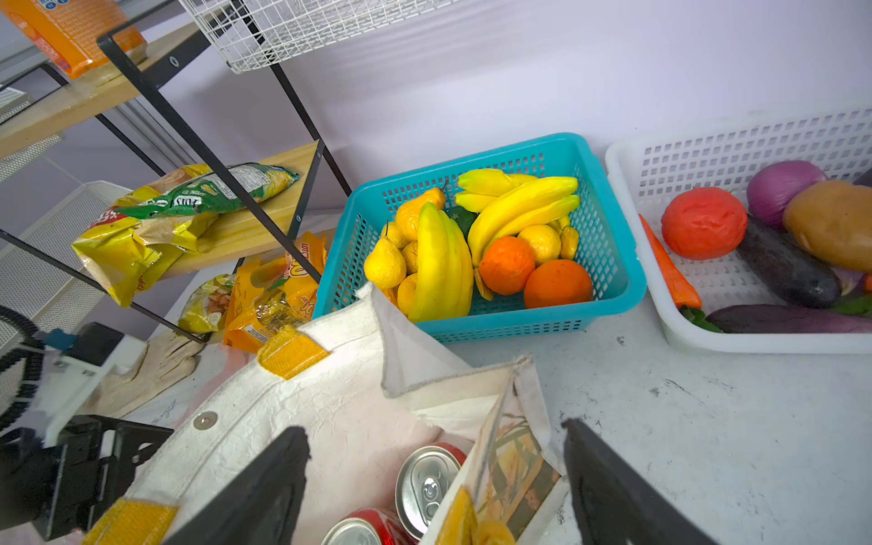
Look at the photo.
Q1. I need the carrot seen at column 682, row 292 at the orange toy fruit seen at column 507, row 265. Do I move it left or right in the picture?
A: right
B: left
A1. B

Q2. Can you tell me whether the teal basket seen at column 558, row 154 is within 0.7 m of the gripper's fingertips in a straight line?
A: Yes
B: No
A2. A

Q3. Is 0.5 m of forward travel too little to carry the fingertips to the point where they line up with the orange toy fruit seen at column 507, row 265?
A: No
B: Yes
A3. A

